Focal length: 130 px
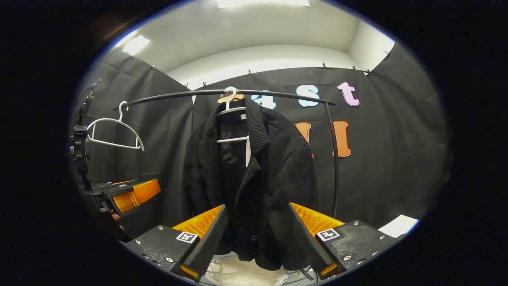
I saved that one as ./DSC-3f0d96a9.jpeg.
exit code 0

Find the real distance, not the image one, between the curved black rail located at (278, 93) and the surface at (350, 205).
~112.5 cm
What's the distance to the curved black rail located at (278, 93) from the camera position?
~40.8 cm
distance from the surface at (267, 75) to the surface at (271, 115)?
~102.4 cm
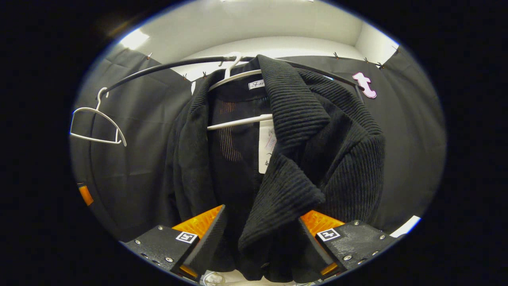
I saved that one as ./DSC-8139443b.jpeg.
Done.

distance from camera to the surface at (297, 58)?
~80.1 cm
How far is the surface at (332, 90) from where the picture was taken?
~12.0 cm
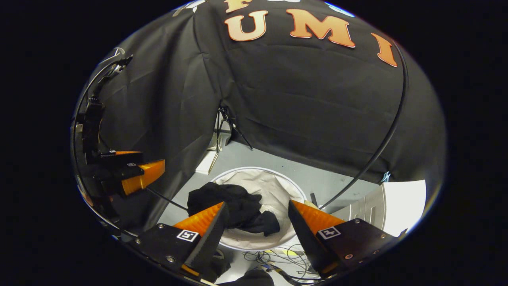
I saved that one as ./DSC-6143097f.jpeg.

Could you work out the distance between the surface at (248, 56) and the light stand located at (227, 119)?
~59.5 cm
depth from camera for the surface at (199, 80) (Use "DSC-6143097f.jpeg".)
~75.9 cm
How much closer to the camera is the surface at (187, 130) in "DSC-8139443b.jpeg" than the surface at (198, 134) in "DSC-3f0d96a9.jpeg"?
21.5 cm
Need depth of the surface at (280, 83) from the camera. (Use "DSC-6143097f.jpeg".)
~69.2 cm
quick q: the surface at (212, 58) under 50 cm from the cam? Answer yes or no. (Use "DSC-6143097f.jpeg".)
No
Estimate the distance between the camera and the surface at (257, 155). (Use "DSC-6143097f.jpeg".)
~105.6 cm
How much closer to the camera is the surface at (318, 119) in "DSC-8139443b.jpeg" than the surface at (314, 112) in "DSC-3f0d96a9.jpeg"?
82.0 cm
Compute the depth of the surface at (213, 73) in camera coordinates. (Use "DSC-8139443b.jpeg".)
~20.0 cm
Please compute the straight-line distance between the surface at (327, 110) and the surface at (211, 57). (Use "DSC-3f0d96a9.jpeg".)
~199.2 cm
